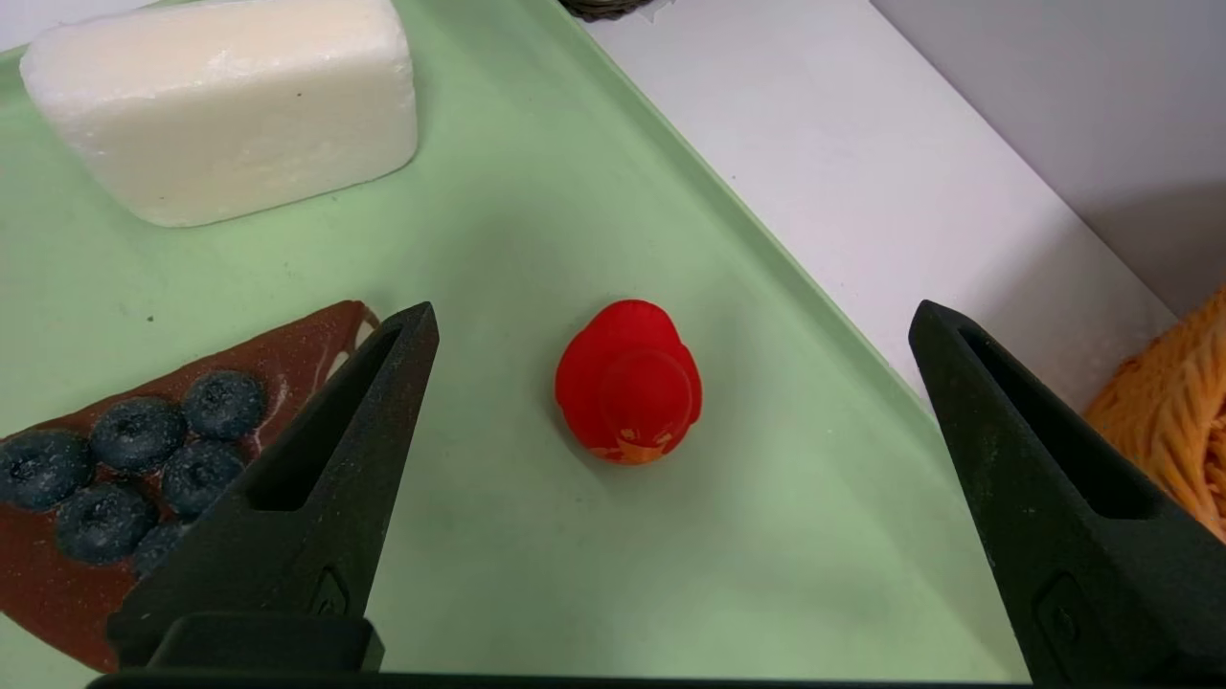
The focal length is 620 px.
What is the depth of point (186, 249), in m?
0.189
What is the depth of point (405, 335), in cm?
10.5
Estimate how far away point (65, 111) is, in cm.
13.7
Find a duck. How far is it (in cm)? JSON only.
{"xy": [627, 383], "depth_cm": 17.1}
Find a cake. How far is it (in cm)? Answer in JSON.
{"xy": [116, 450], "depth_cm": 12.4}
